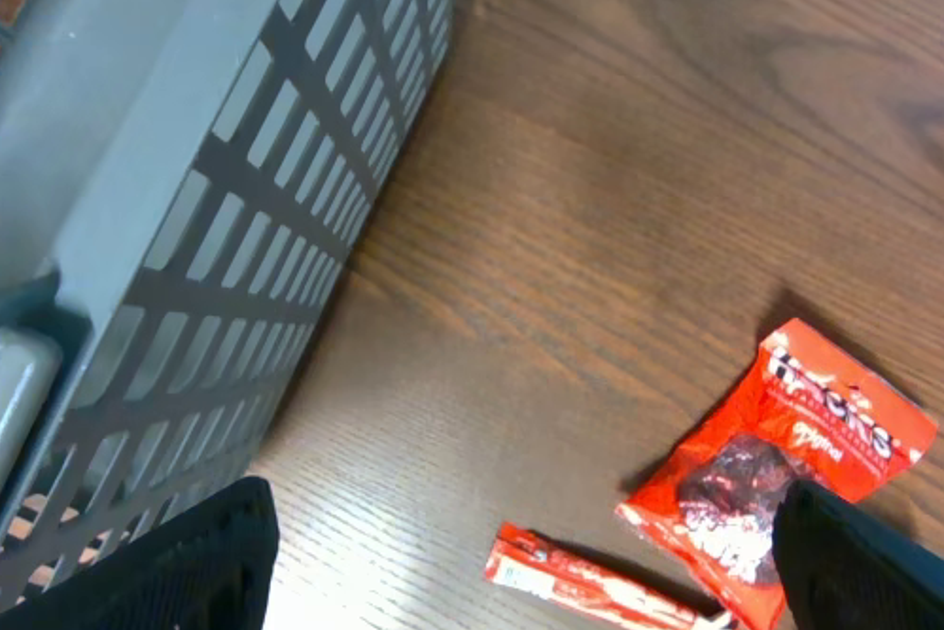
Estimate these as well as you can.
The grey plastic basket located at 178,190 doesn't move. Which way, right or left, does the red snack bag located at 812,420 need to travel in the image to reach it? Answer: left
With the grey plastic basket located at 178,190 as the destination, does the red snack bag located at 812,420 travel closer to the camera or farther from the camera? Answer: closer
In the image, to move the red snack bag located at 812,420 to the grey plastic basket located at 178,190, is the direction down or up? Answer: up
